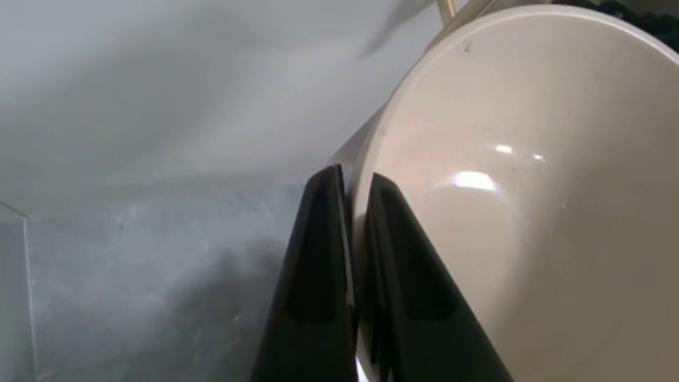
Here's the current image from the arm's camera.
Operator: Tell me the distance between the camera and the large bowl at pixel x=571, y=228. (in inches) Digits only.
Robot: 7.1
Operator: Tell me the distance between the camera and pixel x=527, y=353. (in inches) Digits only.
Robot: 6.7
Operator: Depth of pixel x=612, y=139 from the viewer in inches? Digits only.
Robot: 6.6
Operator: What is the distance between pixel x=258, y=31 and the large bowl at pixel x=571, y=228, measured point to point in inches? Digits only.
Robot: 7.7
